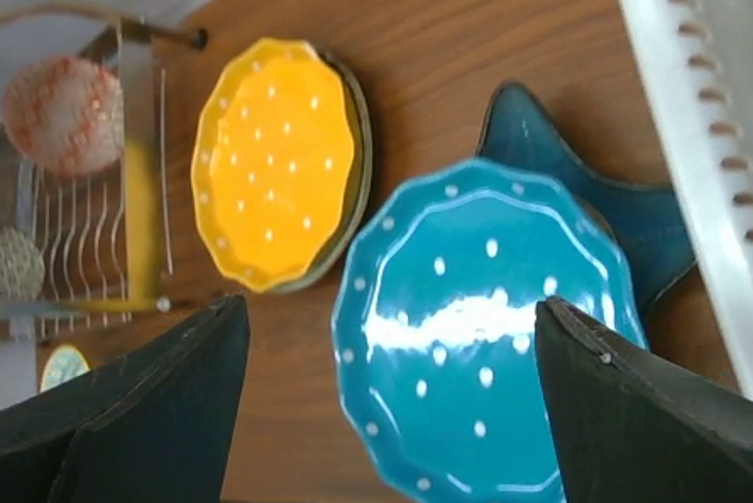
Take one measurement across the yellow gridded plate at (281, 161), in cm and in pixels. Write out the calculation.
Real size: about 19.0 cm
Opposite edges: (280, 41), (280, 288)
Apparent size = 288 - 41 = 247 px
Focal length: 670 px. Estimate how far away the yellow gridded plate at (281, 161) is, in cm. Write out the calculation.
Distance = focal length * real size / apparent size = 670 * 19.0 / 247 = 51.5 cm
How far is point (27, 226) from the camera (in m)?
0.817
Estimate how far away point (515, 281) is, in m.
0.359
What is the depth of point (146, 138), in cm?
61.3
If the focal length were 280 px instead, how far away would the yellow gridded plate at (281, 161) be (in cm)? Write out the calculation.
Distance = focal length * real size / apparent size = 280 * 19.0 / 247 = 21.5 cm
